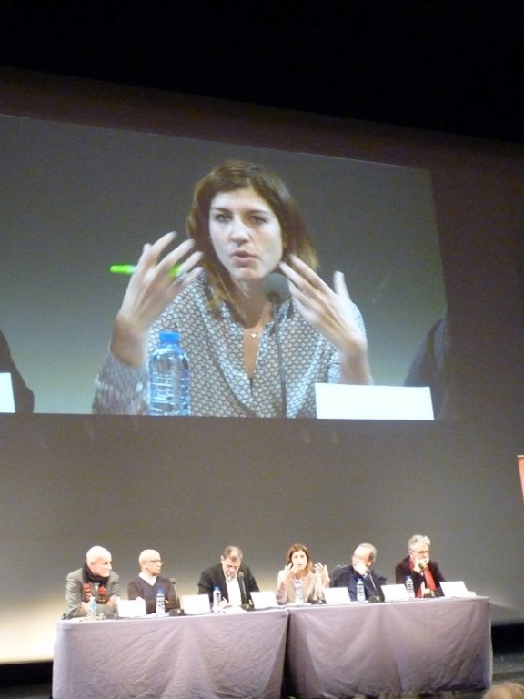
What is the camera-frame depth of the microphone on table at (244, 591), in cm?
377.9
